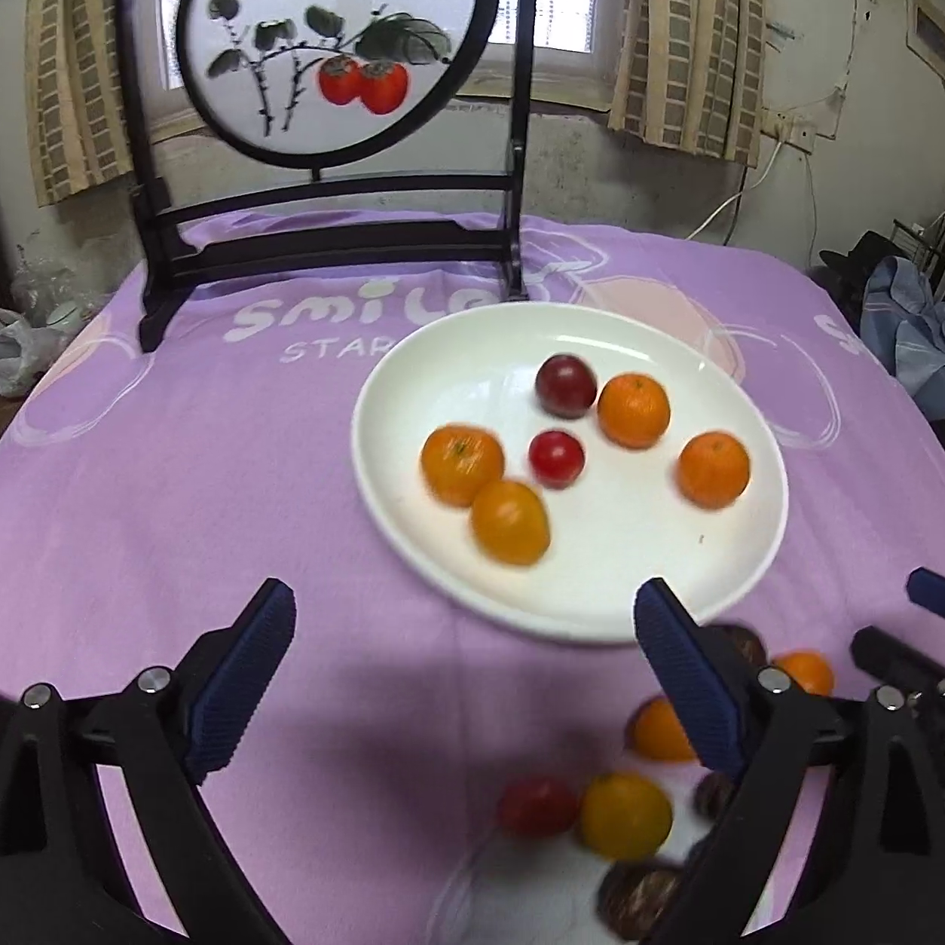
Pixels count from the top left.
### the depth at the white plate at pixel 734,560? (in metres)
I'd estimate 0.205 metres.

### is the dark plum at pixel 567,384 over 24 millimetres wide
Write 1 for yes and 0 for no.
1

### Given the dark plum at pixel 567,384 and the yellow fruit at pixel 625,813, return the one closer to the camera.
The yellow fruit sits closer.

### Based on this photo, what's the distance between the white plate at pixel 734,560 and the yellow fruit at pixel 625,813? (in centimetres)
Roughly 13.8 centimetres.

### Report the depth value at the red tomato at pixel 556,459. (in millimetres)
235 millimetres, roughly.

